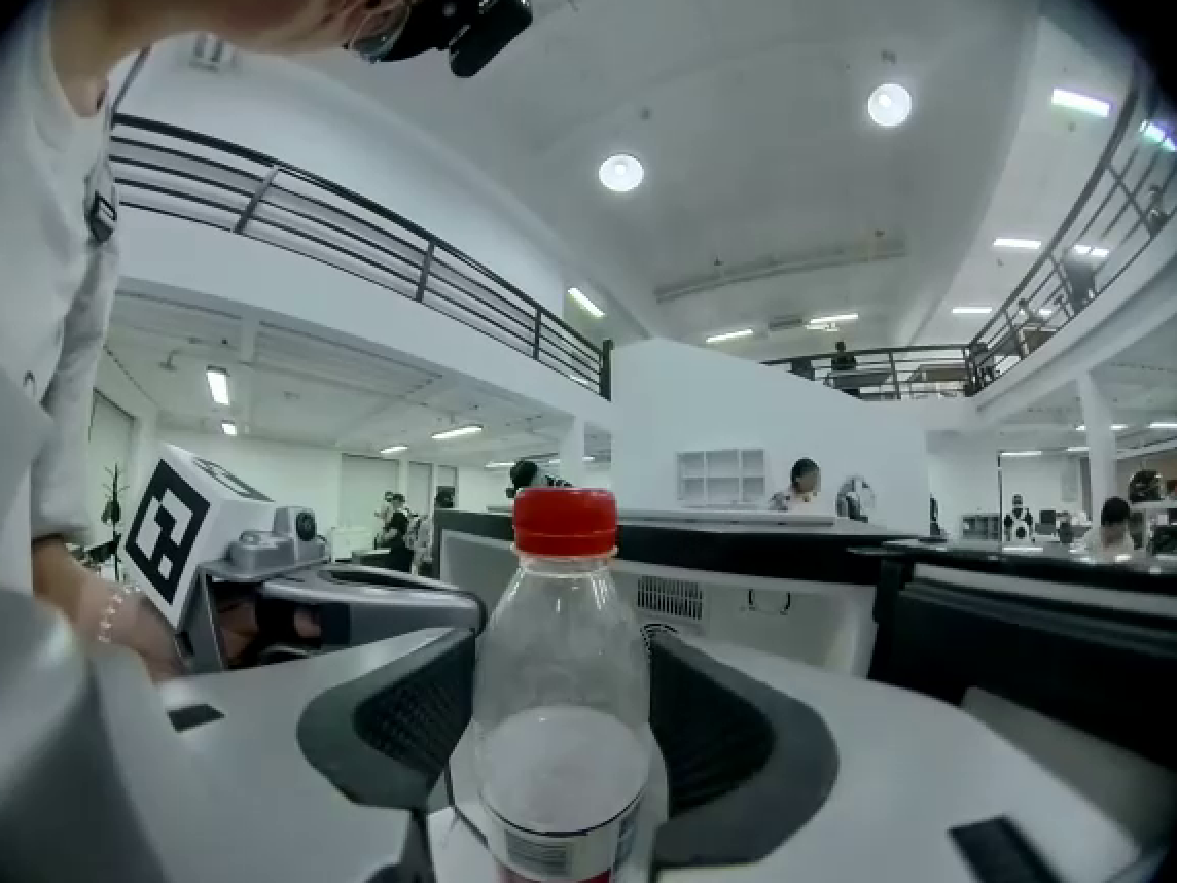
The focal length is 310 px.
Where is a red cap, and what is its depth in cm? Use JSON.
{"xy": [560, 523], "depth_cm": 9.6}
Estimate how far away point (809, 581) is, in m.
0.125
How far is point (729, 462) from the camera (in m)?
3.463
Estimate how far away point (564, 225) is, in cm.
395.8
